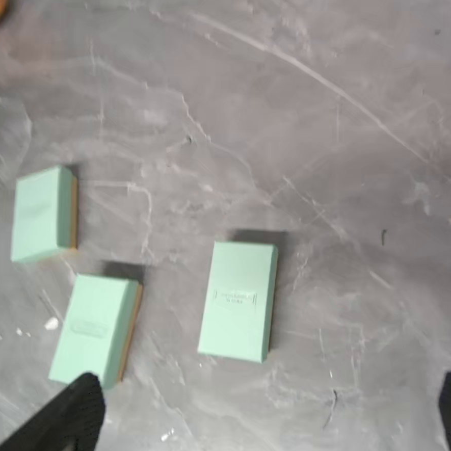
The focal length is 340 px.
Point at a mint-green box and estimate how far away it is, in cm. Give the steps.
Position in the image: (235, 333)
Edges: (206, 296), (272, 304)
Size in the image = √((272 − 206)² + (304 − 296)²) = 66 px
Real size ≈ 5.2 cm
Depth = focal length × real size / size in the image = 340 × 5.2 / 66 = 26.8 cm
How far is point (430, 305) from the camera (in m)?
0.256
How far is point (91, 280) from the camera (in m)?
0.296
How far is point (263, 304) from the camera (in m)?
0.260
